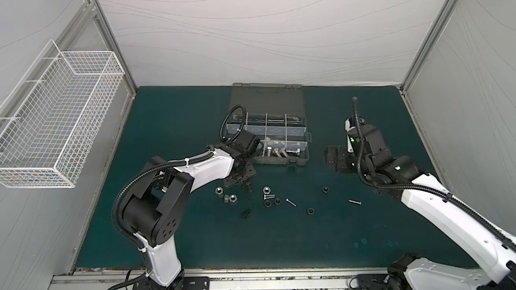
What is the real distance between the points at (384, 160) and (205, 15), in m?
0.76
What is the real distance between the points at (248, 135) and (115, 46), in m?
0.67
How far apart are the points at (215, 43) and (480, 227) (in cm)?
95.3
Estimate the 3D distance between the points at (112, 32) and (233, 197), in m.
0.74
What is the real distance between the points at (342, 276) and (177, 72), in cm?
95.1
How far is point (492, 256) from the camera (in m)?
0.43
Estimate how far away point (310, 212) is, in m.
0.89
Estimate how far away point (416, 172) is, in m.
0.55
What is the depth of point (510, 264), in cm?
40.9
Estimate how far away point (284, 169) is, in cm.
101.3
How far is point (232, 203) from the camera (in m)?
0.91
